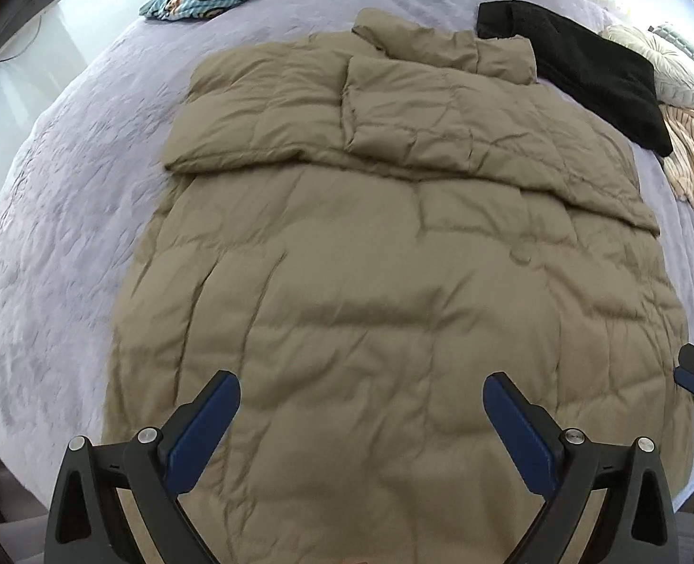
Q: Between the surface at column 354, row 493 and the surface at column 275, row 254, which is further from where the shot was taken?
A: It's the surface at column 275, row 254.
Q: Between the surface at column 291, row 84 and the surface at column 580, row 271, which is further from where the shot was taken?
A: It's the surface at column 291, row 84.
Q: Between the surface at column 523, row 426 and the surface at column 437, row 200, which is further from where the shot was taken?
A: It's the surface at column 437, row 200.
